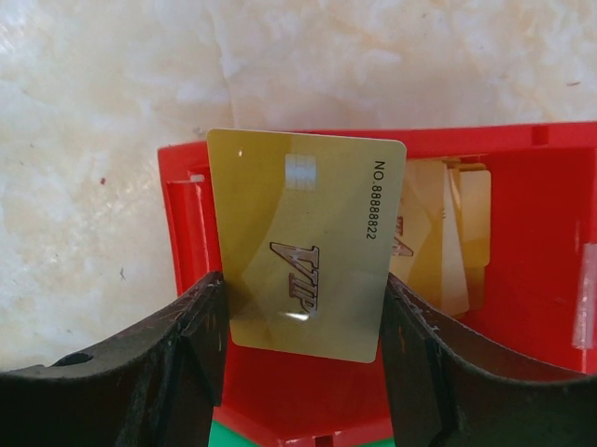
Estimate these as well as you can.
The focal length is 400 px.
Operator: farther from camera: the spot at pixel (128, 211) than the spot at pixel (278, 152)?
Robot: Yes.
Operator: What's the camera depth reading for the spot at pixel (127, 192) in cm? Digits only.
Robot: 20.3
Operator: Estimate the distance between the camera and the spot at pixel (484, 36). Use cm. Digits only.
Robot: 21.7
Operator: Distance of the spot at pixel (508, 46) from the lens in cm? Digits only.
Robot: 21.9
